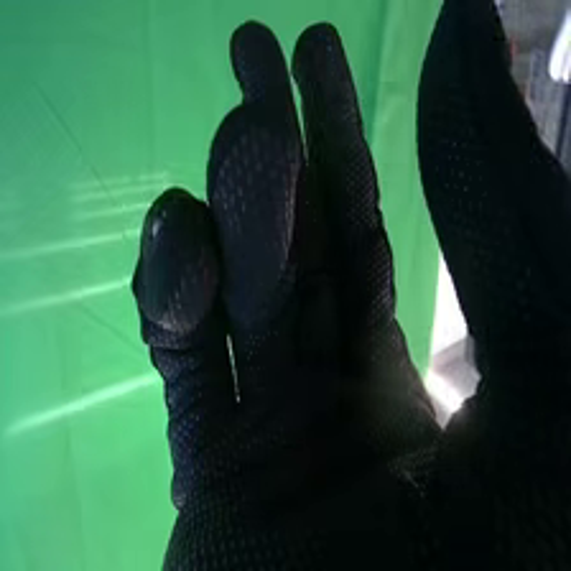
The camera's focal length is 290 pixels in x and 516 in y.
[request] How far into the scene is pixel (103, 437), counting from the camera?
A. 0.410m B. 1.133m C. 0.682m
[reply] C. 0.682m
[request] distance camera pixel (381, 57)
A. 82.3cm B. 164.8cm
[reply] A. 82.3cm
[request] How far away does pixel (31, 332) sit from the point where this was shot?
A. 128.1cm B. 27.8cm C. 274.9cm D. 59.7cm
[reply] D. 59.7cm
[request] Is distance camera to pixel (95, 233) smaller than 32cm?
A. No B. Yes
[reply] A. No
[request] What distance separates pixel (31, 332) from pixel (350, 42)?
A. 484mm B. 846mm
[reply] B. 846mm
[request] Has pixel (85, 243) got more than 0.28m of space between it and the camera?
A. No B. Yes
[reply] B. Yes
